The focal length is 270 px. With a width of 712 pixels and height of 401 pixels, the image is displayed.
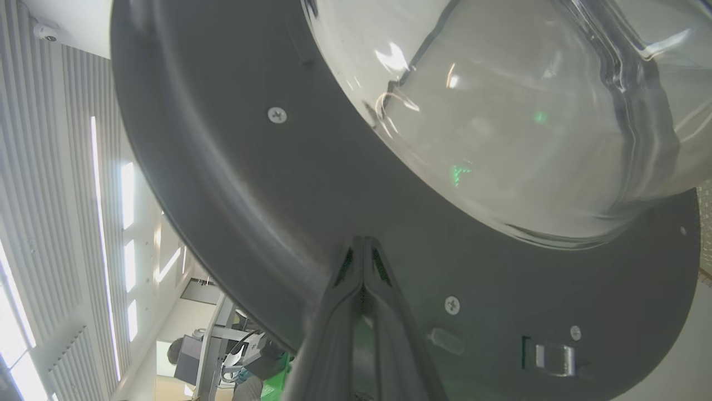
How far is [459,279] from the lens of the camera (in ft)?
0.43
